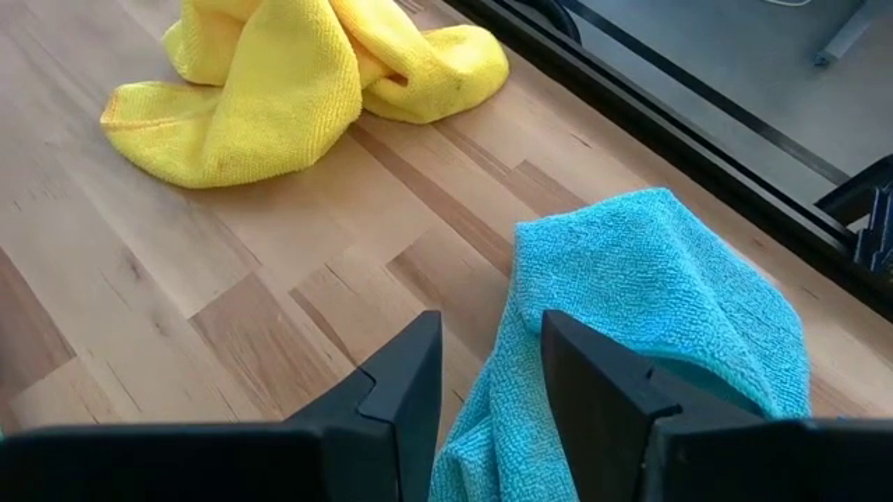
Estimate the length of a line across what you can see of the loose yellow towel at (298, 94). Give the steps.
Real size: about 23.3 cm
Endpoints: (112, 94), (493, 94)
Size in the image = 493 - 112 = 381 px
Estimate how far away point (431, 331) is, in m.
0.09
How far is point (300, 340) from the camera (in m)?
0.22
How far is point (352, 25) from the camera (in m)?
0.25
